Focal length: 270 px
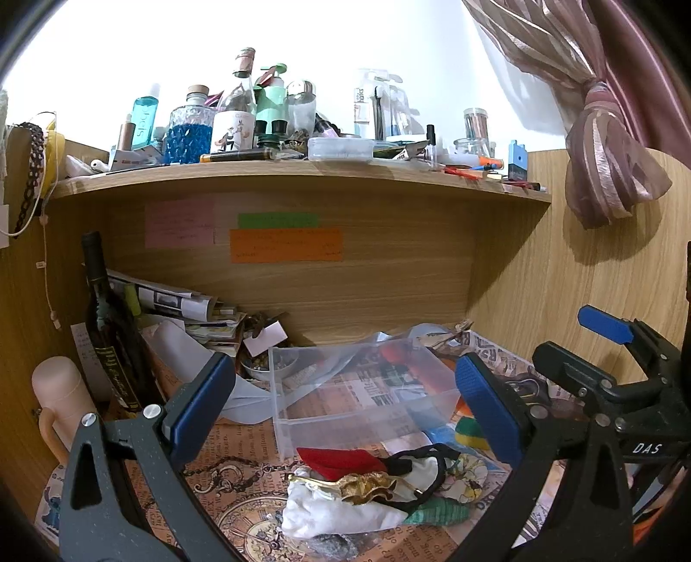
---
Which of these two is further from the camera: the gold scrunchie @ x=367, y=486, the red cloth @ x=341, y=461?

The red cloth is further away.

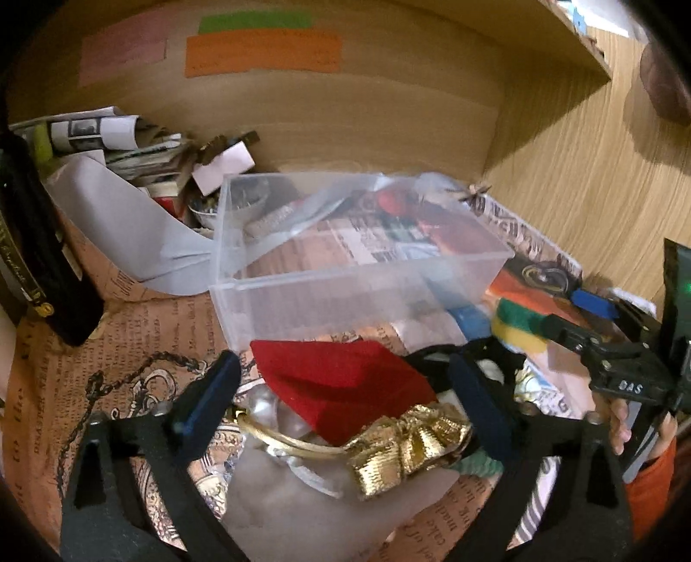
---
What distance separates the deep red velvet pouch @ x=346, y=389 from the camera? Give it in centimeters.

I'd estimate 9.6 centimetres.

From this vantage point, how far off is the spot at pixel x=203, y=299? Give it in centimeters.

22.1 centimetres from the camera.

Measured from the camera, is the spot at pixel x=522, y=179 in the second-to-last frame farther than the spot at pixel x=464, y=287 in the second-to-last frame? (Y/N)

N

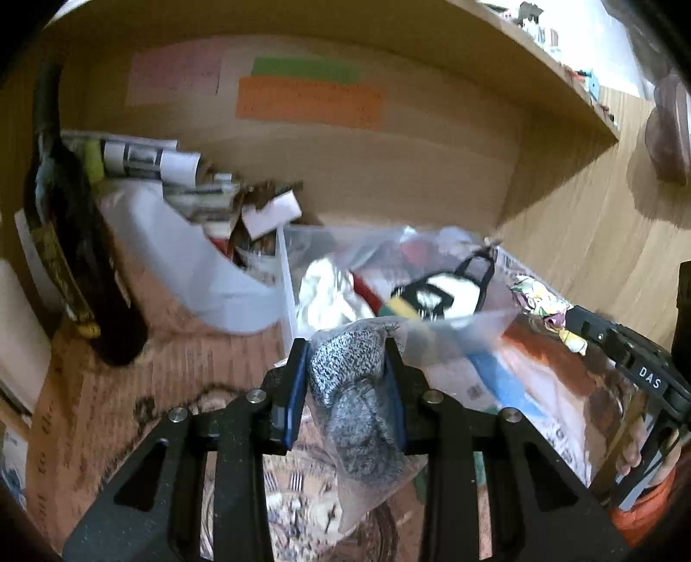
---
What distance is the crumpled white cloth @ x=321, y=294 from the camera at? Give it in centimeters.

Estimated at 22.0 centimetres.

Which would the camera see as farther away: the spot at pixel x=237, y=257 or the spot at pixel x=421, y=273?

Farther: the spot at pixel x=421, y=273

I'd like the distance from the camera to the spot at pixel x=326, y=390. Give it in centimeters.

Depth: 10.7 centimetres.

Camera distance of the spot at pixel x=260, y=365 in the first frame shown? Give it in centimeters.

Somewhere near 41.9 centimetres.

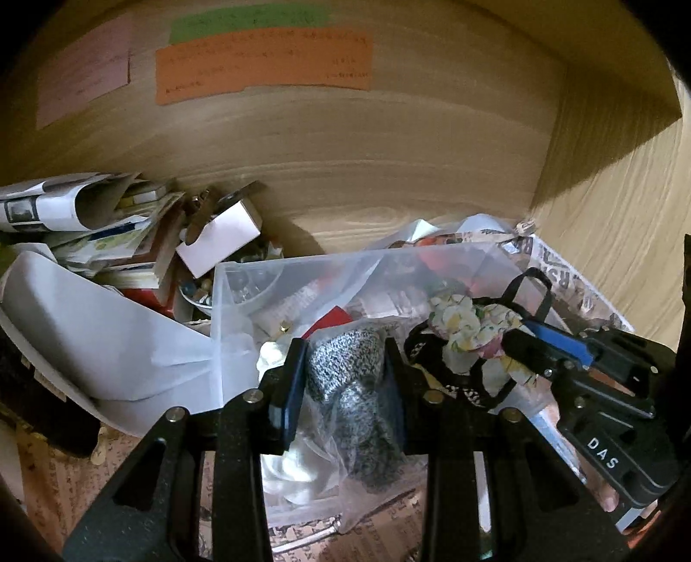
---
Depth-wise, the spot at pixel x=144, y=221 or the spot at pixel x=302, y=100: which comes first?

That's the spot at pixel x=144, y=221.

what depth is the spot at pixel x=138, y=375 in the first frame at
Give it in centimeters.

Looks like 24.7 centimetres.

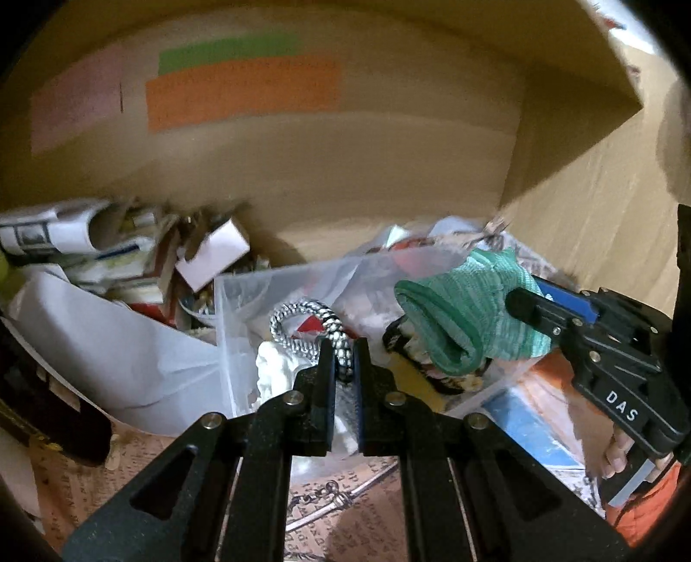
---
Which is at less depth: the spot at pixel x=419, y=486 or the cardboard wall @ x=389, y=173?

Should be the spot at pixel x=419, y=486.

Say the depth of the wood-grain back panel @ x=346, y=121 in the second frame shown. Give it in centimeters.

Depth: 33.8 centimetres.

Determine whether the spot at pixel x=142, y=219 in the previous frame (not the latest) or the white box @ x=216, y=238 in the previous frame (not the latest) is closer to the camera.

The spot at pixel x=142, y=219 in the previous frame (not the latest).

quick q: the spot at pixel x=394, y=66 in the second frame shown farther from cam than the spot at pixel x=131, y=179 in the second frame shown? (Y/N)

Y

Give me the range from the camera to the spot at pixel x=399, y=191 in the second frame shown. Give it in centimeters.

32.7 centimetres or so.

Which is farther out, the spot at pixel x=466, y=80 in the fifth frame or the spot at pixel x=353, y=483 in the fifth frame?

It would be the spot at pixel x=466, y=80 in the fifth frame.

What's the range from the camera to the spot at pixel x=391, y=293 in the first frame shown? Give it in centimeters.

Roughly 55.2 centimetres.

